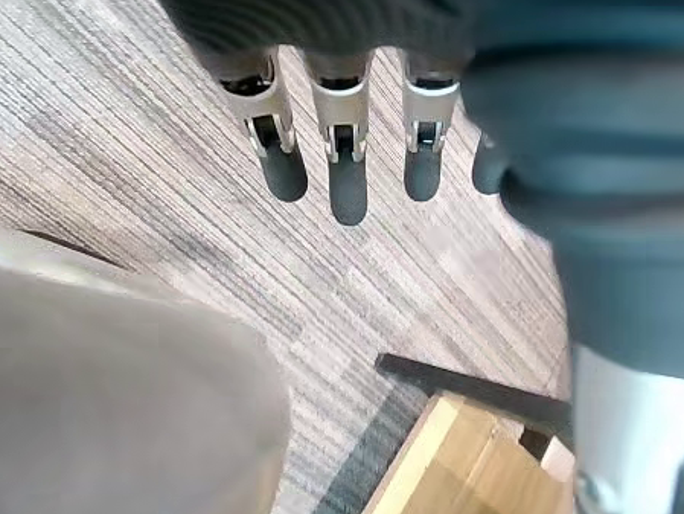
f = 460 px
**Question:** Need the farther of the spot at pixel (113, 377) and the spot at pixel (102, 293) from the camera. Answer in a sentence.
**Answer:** The spot at pixel (102, 293) is more distant.

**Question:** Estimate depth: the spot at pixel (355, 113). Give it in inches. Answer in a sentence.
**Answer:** Its depth is about 5 in.

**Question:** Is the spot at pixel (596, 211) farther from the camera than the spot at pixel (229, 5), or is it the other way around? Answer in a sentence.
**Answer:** The spot at pixel (229, 5) is more distant.

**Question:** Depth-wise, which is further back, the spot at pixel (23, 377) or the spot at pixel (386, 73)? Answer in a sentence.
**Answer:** The spot at pixel (386, 73) lies farther out.

